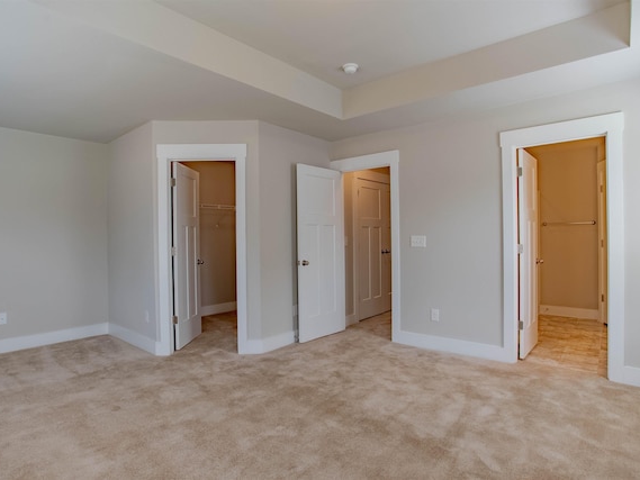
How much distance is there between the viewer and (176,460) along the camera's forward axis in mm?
1963

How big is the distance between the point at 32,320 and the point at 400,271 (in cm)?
399

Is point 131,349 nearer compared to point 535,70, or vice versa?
point 535,70

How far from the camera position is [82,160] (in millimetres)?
4423

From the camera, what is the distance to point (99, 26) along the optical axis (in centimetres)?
208

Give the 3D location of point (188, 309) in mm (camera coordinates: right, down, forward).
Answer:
(-1412, 747, 4098)

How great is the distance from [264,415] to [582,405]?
6.86 ft

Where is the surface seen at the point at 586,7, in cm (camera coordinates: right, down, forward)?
(167, -146, 247)

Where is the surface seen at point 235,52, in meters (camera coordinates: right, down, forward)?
(-0.61, -1.36, 2.79)

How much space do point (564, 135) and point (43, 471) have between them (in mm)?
4113

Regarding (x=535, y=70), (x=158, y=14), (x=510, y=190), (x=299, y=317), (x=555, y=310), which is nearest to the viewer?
(x=158, y=14)

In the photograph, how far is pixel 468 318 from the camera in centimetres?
371

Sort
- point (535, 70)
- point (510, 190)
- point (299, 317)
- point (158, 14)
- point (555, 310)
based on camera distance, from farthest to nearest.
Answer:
point (555, 310) > point (299, 317) > point (510, 190) > point (535, 70) > point (158, 14)

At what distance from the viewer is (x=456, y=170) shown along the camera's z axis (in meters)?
3.76

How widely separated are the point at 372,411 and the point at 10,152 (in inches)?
171

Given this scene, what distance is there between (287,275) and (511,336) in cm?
218

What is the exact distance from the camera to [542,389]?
287cm

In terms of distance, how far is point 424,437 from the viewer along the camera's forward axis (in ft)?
7.16

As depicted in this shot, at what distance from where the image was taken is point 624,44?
2.45 m

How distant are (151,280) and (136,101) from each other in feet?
5.61

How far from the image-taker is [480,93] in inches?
125

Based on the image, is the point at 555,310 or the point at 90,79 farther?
the point at 555,310

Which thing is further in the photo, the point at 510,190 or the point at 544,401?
the point at 510,190
